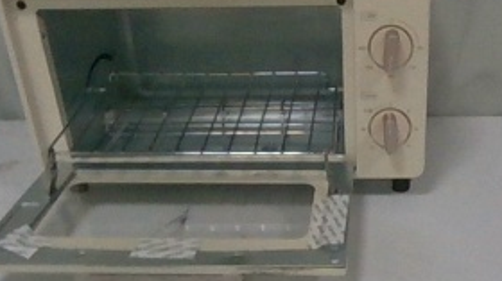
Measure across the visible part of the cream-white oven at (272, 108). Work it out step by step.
Physical size ≈ 34.4 cm
Opposite edges: (25, 108), (425, 108)
Size in pixels = 425 - 25 = 400 px
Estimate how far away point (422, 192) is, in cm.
69.6
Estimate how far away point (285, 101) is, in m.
0.772
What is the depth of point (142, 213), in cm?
61.9
